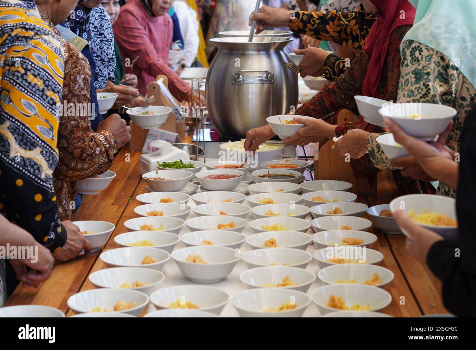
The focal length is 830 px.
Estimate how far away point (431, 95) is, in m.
2.08
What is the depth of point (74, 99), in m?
2.15
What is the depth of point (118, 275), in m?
1.94
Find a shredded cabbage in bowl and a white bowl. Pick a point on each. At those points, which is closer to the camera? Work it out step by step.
Shredded cabbage in bowl: at (242, 148), depth: about 274.3 cm
White bowl: at (107, 300), depth: about 185.2 cm
Compare the depths: 185.2 < 274.3
Answer: white bowl
